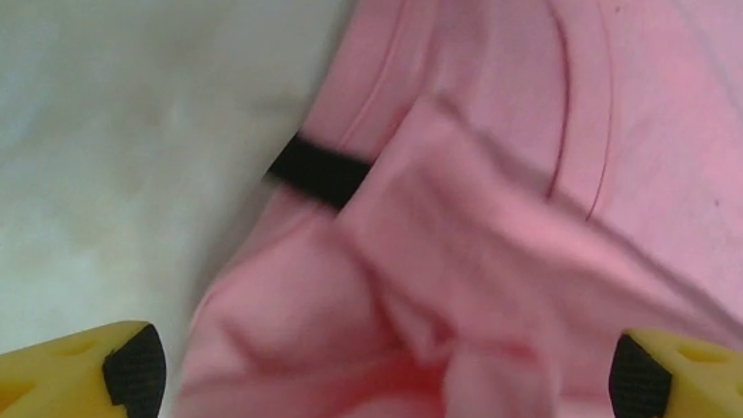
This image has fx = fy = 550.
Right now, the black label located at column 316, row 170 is 61mm from the gripper tips.
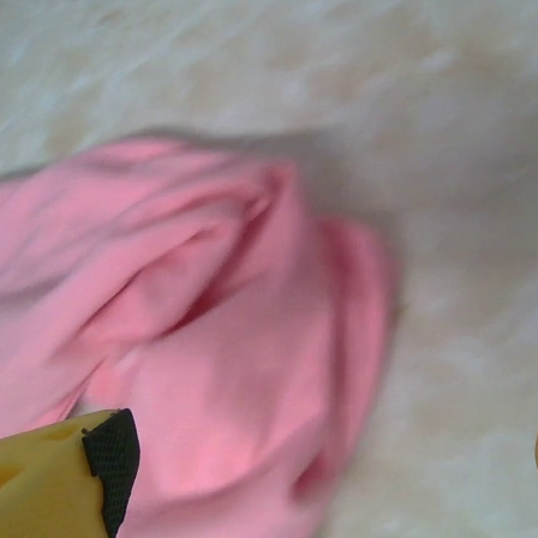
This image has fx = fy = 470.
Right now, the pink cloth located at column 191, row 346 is 117mm from the gripper tips.
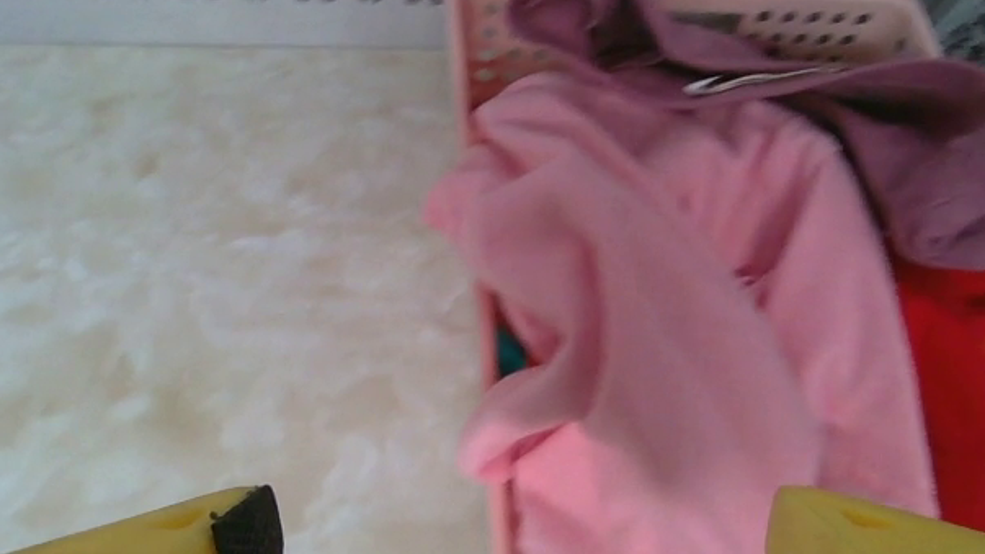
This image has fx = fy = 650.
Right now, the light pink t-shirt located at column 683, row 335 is 91mm from the gripper tips.
